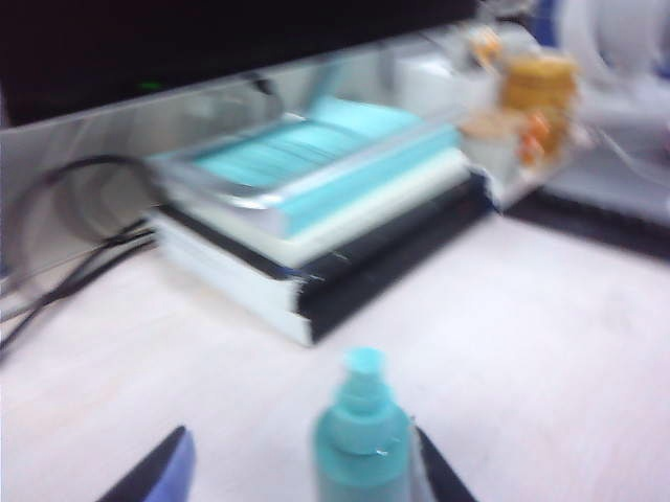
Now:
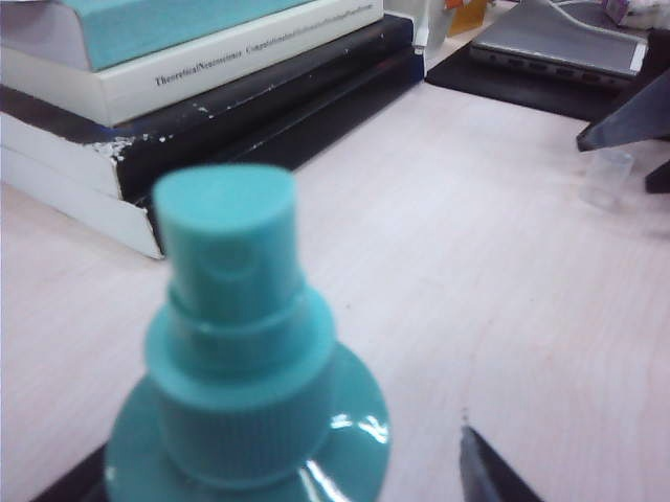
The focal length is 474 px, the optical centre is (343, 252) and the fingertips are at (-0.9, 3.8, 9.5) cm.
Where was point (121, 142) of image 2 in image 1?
[301, 281]
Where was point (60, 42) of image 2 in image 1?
[273, 225]
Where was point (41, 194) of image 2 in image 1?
[243, 302]
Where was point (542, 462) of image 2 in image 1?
out of view
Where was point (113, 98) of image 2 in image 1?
[295, 253]
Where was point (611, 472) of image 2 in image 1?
out of view
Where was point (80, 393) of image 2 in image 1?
[272, 420]
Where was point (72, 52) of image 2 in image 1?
[279, 230]
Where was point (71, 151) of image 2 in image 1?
[272, 284]
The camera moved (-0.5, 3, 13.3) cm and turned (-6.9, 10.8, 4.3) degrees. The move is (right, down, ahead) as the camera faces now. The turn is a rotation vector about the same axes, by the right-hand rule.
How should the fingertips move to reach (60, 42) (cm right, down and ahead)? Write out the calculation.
Same point in image 1: (273, 225)
Lens distortion: small
Without the rotation = (273, 225) rotated by (6.9, -10.8, -4.3) degrees = (172, 173)
Disparity in y = 173 - 42 = 131 px
Pixels from centre = 173 - 252 = -79 px
Depth = (focal length * move down - pixels from centre * move ahead) / disparity = (474 * 3 - (-79) * 13.3) / 131 = (1422 - (-1050.7)) / 131 = 2472.7 / 131 = 18.9 cm
Right of the camera = (x - centre x) * depth / focal length = (60 - 343) * 18.9 / 474 = -11.3 cm
Down from the camera = (y - centre y) * depth / focal length = (42 - 252) * 18.9 / 474 = -8.4 cm
Offset = (right, down, depth) - fingertips = (-11.3, -8.4, 18.9) - (-0.9, 3.8, 9.5) = (-10.4, -12.2, 9.4) cm
Between the fingers? no
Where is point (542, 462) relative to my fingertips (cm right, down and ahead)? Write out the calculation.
Same point in image 1: out of view, so can't triangulate
Depth ~ 14.7 cm
Right of the camera = (x - centre x) * depth / focal length = (542 - 343) * 14.7 / 474 = 6.2 cm
Down from the camera = (y - centre y) * depth / focal length = (462 - 252) * 14.7 / 474 = 6.5 cm
Offset = (right, down, depth) - fingertips = (6.2, 6.5, 14.7) - (-0.9, 3.8, 9.5) = (7.1, 2.7, 5.2) cm
Between the fingers? no
